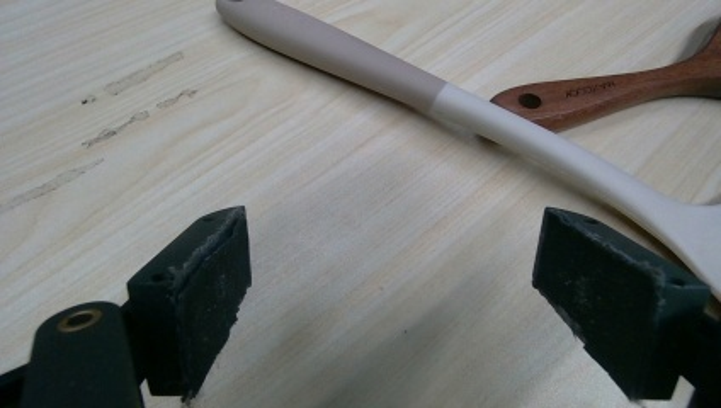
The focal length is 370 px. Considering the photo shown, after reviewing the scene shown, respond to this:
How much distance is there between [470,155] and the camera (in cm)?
15.8

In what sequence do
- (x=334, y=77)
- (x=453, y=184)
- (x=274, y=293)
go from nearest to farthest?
(x=274, y=293) < (x=453, y=184) < (x=334, y=77)

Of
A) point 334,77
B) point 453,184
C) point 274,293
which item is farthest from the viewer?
point 334,77

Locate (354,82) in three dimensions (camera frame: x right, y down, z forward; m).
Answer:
(-0.003, -0.056, 0.169)

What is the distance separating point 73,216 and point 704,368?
7.31 inches

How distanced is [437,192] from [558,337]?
0.066m

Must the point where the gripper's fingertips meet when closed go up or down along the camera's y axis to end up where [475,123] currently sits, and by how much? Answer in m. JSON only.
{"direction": "up", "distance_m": 0.040}

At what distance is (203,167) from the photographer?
15.2cm

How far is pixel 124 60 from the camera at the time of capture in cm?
17.8

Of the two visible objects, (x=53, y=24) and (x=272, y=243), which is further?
(x=53, y=24)

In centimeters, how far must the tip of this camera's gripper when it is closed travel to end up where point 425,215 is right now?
3.5

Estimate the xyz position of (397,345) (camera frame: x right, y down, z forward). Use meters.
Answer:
(0.012, 0.047, 0.123)

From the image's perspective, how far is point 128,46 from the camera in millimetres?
182

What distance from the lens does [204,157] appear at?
154 mm

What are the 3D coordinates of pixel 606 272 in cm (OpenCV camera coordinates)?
(4.9, 1.4, 7.4)

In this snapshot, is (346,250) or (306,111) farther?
(306,111)

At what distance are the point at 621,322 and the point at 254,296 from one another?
0.105 meters

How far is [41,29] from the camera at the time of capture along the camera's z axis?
18.6 centimetres

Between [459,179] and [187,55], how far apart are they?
14.4cm

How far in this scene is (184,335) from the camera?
66mm

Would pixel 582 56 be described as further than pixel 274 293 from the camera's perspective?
Yes

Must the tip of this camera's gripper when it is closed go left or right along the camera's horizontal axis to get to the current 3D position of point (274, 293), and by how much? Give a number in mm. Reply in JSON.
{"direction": "left", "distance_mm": 40}

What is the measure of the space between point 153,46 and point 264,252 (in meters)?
0.127

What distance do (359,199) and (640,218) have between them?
0.108 metres

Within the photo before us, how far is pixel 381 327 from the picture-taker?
0.411 feet

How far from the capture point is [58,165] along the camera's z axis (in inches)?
5.90

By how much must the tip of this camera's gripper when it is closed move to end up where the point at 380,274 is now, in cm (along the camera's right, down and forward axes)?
(-0.3, 1.8, 2.0)
